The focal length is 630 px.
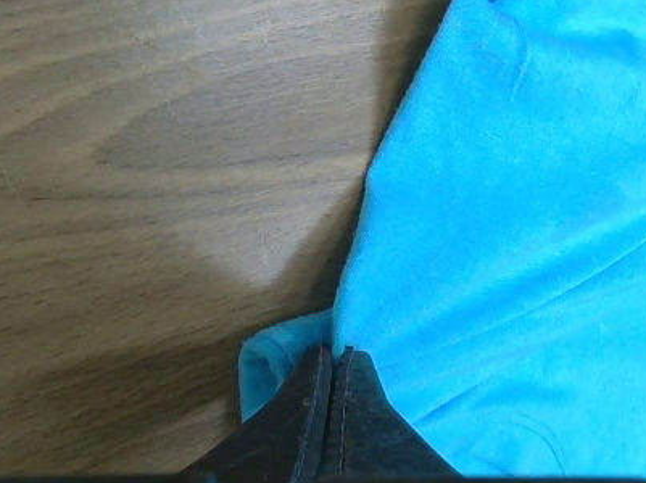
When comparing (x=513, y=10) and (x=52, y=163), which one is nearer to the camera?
(x=52, y=163)

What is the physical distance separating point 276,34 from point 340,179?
0.036 m

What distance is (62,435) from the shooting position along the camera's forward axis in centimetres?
13.4

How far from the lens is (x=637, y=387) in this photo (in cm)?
22.4

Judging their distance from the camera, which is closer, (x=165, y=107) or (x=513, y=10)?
(x=165, y=107)

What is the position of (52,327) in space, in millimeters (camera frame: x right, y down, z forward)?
(-54, 17, 128)

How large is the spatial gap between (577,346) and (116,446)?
14.6 cm

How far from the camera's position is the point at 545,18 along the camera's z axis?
0.539 ft

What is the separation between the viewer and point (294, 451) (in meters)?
0.083

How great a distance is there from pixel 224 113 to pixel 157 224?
0.027 m

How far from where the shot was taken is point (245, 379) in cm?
14.8

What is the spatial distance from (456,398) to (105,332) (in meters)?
0.101

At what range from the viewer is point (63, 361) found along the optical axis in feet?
0.430

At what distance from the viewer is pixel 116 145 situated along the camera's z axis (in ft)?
0.416

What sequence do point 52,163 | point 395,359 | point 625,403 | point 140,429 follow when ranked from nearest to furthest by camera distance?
point 52,163 → point 140,429 → point 395,359 → point 625,403

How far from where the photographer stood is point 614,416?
0.222 meters

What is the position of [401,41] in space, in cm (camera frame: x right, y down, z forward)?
(1.9, -4.7, 15.2)

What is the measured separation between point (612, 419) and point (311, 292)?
0.138 metres

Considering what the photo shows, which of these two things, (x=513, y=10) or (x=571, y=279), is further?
(x=571, y=279)

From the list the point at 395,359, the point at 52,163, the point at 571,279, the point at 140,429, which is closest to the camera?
the point at 52,163

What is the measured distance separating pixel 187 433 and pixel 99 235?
0.052 meters

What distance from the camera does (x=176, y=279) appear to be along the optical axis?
13.9cm

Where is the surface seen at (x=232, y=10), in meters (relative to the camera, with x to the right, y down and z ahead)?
(-0.018, -0.046, 0.132)
